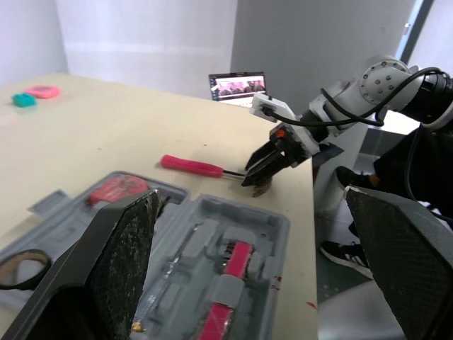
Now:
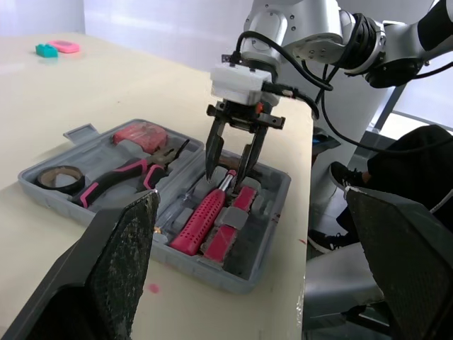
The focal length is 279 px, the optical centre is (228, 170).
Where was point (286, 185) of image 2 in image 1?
[285, 233]
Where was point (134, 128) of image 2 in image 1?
[112, 184]
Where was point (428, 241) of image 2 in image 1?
on the gripper
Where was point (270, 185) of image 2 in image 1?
[268, 231]
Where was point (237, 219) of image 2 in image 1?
[231, 294]
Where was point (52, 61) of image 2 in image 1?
[30, 109]
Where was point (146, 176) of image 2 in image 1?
hidden
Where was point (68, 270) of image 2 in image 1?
on the gripper
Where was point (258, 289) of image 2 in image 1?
out of view
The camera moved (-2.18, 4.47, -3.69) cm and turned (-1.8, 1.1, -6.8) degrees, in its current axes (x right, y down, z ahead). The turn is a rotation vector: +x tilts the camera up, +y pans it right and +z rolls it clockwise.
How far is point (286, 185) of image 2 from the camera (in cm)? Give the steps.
In image 1: (285, 233)
Lens distortion: small
Without the rotation = (285, 233) rotated by (1.8, -1.1, 6.8) degrees = (272, 230)
Shift in y = 230 - 185 = 45 px
Pixels from centre = 230 - 170 = 60 px
Depth = (focal length × move down - pixels from centre × move ahead) / shift = (279 × 4.47 - 60 × (-3.69)) / 45 = (1247.13 - (-221.4)) / 45 = 1468.53 / 45 = 32.6 cm
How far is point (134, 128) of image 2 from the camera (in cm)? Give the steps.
In image 1: (112, 184)
Lens distortion: small
Without the rotation = (112, 184) rotated by (1.8, -1.1, 6.8) degrees = (105, 161)
Shift in y = 161 - 128 = 33 px
Pixels from centre = 161 - 170 = -9 px
Depth = (focal length × move down - pixels from centre × move ahead) / shift = (279 × 4.47 - (-9) × (-3.69)) / 33 = (1247.13 - 33.21) / 33 = 1213.92 / 33 = 36.8 cm
